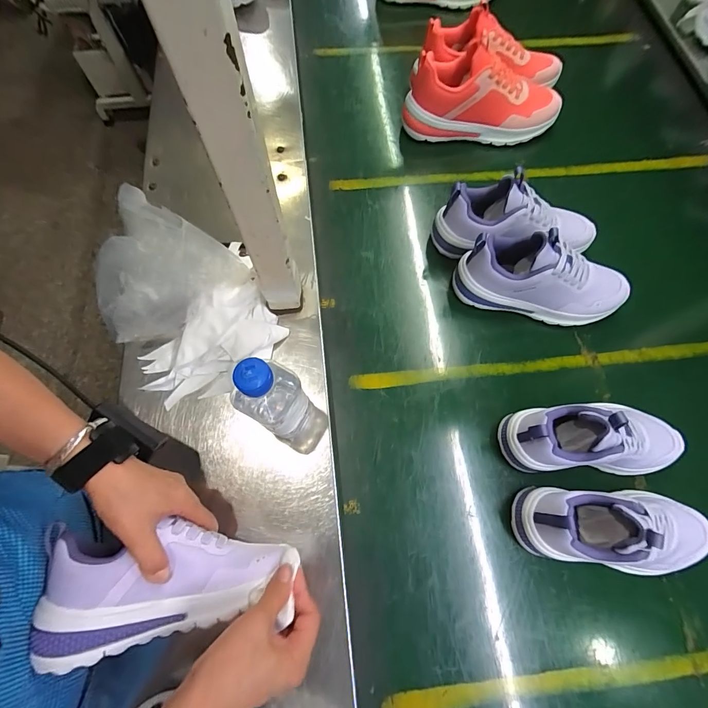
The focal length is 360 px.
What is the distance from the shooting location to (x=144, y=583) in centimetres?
30.8

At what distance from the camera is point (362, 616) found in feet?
1.33

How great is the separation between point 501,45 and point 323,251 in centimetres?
46.9

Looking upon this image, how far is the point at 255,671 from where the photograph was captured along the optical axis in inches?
10.35

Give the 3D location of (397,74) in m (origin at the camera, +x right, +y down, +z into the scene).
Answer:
(0.084, -0.535, 0.697)

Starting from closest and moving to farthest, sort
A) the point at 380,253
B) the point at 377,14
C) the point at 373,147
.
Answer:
the point at 380,253, the point at 373,147, the point at 377,14

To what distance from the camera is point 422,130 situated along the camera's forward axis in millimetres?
633

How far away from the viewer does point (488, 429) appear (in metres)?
0.48

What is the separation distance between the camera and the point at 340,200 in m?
0.61

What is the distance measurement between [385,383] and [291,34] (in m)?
0.73

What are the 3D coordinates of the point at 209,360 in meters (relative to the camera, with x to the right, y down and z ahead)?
(-0.186, 0.009, 0.468)

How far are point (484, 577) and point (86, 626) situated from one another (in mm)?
391

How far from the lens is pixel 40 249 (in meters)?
1.26

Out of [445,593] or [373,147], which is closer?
[445,593]

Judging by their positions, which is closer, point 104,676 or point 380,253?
point 104,676

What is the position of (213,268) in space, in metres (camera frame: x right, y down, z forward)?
(-0.175, -0.107, 0.454)

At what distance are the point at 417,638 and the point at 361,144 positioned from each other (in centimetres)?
73.6

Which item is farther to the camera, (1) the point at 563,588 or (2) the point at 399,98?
(2) the point at 399,98

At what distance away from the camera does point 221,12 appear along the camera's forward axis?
0.630 ft

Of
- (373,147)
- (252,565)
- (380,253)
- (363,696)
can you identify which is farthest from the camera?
(373,147)

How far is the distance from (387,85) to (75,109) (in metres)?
1.54

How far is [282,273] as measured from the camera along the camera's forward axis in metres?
0.41

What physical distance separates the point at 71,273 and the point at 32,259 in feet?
0.47
